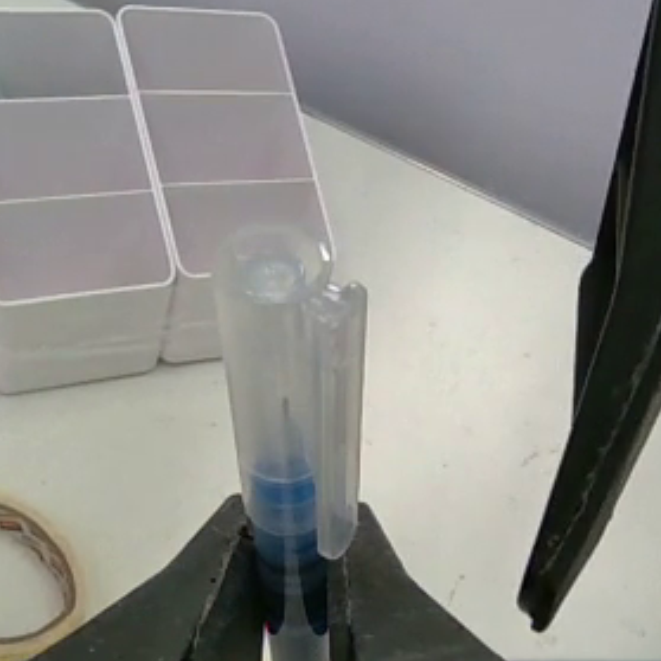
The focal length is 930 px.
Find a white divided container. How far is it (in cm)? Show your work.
Pixel: (58, 228)
Edges: (26, 11), (84, 379)
Apparent size = √((84 - 26)² + (379 - 11)²) = 373 px
True size ≈ 19.4 cm
Distance from the camera = focal length × true size / apparent size = 930 × 19.4 / 373 = 48.4 cm
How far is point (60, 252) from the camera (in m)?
0.478
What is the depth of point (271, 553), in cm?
11.9
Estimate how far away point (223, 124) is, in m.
0.526
